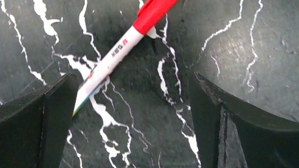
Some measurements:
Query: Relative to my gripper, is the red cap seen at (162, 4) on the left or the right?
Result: Right
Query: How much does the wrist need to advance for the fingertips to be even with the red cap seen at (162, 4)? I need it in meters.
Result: 0.03 metres
